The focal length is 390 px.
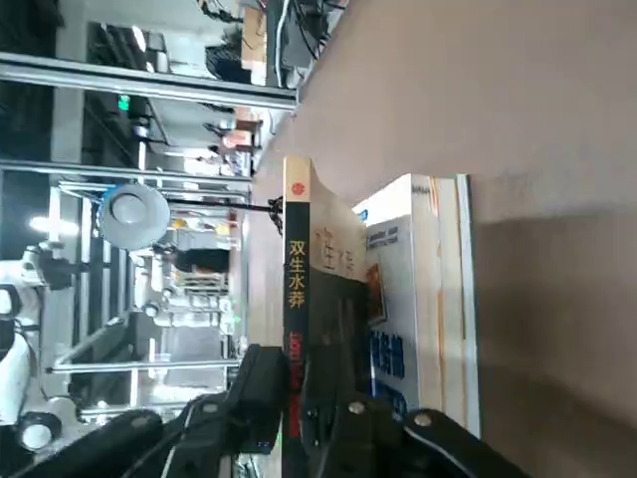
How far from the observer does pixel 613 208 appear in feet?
0.56

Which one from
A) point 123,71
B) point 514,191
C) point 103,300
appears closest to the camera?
point 514,191

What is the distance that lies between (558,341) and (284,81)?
3.031 ft

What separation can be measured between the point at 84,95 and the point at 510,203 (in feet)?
19.23

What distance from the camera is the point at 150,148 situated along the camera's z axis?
589.4 centimetres

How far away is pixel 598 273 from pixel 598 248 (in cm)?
1.1

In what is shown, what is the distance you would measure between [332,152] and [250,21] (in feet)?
4.58

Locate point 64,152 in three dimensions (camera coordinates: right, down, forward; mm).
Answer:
(-3213, -1127, 4762)

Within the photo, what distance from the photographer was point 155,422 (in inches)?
3.80

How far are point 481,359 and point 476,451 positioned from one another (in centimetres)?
18.0

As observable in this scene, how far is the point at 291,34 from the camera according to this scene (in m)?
0.73

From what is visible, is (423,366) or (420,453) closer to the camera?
(420,453)

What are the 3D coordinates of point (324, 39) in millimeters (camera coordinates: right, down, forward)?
(6, -358, 672)

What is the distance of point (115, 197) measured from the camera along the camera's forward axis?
2.042 ft

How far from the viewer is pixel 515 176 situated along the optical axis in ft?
0.74

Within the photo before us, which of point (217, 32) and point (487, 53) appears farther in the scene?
point (217, 32)

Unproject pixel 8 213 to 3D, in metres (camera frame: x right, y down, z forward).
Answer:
(-2.991, -0.282, 3.644)

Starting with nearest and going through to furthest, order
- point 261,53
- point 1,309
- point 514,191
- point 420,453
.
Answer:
1. point 420,453
2. point 514,191
3. point 1,309
4. point 261,53

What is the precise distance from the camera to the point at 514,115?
22.9cm

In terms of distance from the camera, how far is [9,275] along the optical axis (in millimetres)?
1128

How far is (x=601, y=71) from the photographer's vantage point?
0.18 m

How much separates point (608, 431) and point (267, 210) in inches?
26.66

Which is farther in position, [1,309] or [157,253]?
[157,253]
